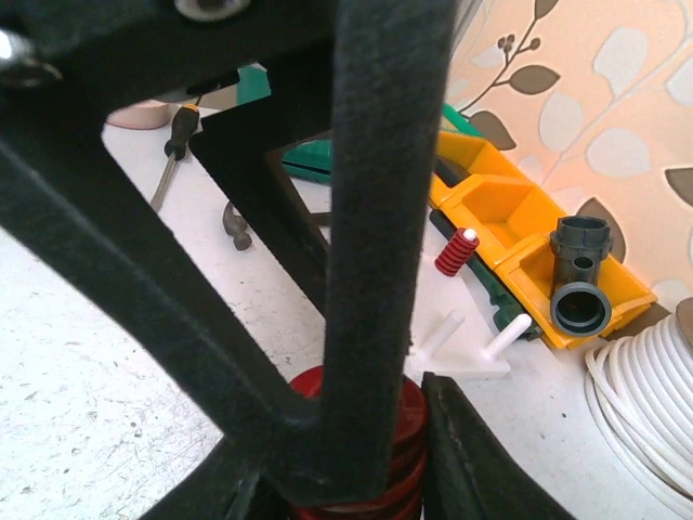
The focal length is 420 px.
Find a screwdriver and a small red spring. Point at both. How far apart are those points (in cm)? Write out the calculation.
Screwdriver: pixel (184, 125), depth: about 48.3 cm
Small red spring: pixel (462, 244), depth: about 45.7 cm
Gap in the image plane: about 34.2 cm
Depth gap = 48.3 - 45.7 = 2.6 cm
Straight-line distance = sqrt(gap in the image plane^2 + depth gap^2) = sqrt(34.2^2 + 2.6^2) = 34.3 cm
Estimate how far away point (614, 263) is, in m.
0.55
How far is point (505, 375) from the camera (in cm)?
42.8
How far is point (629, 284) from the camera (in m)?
0.54
